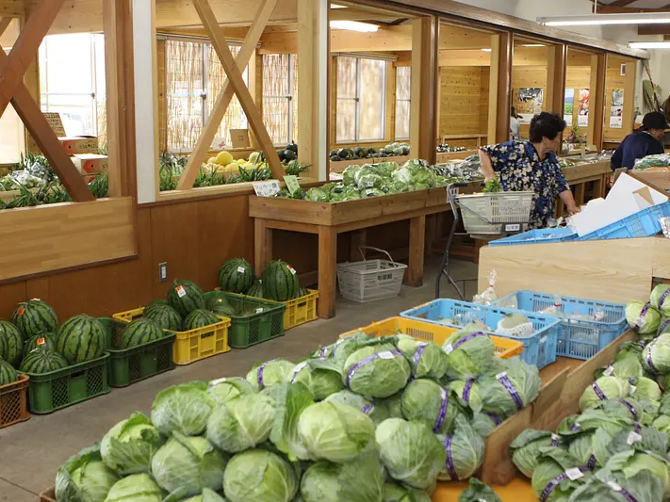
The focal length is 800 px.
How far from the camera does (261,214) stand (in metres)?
6.68

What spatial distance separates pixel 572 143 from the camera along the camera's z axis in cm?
1501

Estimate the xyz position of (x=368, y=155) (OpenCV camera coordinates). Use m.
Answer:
(0.47, -1.31, 11.11)

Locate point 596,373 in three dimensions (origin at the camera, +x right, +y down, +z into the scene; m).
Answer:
(1.07, 0.50, 3.27)

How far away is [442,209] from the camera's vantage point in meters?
7.99

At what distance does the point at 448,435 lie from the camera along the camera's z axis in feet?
7.92

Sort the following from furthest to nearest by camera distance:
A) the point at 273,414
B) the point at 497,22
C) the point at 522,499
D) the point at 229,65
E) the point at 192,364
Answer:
1. the point at 497,22
2. the point at 229,65
3. the point at 192,364
4. the point at 522,499
5. the point at 273,414

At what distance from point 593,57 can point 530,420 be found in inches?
496

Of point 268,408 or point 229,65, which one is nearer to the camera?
point 268,408

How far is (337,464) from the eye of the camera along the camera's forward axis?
6.58ft

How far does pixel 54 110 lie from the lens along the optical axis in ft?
38.3

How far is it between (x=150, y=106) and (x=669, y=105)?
1430 cm

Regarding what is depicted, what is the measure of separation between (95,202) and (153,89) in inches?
38.0

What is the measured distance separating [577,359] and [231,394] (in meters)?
1.96

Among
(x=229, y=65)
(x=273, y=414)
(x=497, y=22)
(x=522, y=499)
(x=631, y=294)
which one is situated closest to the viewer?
(x=273, y=414)

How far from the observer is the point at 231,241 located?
661cm

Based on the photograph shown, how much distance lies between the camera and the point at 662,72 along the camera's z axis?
17.4 m

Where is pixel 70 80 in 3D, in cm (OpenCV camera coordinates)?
(-382, -246, 1160)

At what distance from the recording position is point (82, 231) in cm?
533

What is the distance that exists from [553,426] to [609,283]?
1.65 metres

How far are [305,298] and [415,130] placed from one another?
325 cm

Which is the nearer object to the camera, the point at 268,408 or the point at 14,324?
the point at 268,408

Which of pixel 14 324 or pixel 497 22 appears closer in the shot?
pixel 14 324
